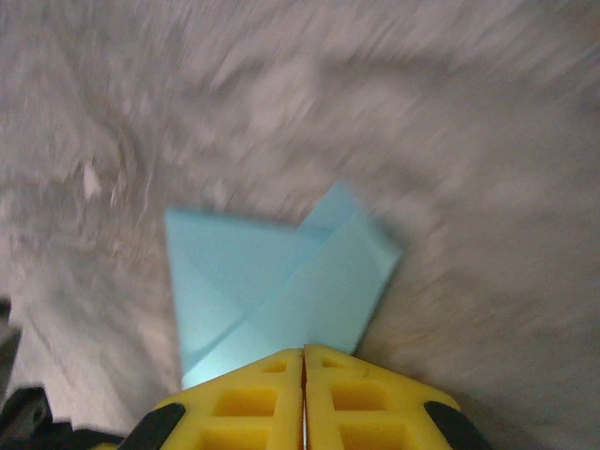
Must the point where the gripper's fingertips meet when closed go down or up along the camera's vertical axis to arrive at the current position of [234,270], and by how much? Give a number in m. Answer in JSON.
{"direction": "up", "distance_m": 0.022}

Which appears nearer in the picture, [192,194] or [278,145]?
[278,145]

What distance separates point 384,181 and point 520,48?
1.23 inches

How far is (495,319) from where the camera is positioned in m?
0.064

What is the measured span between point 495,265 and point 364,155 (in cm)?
3.3

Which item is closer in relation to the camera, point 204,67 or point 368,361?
point 368,361

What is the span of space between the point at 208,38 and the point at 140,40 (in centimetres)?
4.2

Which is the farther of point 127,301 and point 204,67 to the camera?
point 127,301

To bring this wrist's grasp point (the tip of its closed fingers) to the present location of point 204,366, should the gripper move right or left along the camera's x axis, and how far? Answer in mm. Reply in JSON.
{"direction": "left", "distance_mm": 35}

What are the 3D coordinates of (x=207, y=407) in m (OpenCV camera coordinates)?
(-0.016, 0.032, 0.064)

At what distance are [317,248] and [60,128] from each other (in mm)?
182

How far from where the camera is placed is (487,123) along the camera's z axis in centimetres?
6.1

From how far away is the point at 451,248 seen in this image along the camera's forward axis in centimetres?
6.8

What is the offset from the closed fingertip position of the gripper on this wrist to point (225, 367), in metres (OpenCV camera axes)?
(-0.026, 0.012, 0.028)

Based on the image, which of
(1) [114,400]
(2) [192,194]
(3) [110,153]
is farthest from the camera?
(1) [114,400]

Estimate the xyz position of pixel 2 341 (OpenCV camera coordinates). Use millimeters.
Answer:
(-90, 35, 109)

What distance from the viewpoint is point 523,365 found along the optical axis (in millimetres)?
63

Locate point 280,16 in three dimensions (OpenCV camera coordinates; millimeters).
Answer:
(-5, -50, 86)

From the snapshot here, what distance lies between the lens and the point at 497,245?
0.063m

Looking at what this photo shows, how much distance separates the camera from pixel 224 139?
0.106 m

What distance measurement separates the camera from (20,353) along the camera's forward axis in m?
0.379

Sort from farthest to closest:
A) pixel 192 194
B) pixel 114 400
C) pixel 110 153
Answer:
pixel 114 400
pixel 110 153
pixel 192 194

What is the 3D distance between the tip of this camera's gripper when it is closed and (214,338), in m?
0.044

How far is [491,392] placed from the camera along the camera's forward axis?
0.067 metres

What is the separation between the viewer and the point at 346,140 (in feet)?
0.260

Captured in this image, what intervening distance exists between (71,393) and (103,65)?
23.6 cm

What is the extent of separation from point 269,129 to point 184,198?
0.154ft
